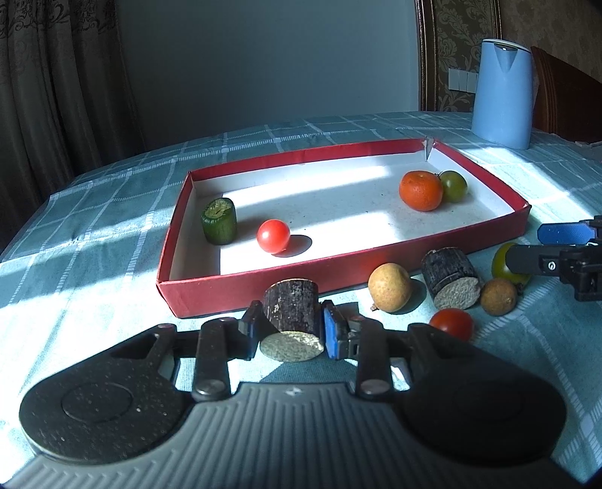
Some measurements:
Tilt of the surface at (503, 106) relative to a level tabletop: 85°
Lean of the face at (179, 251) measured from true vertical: 10°
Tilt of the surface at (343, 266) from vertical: 1°
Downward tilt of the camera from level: 37°
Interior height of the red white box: 3.1cm
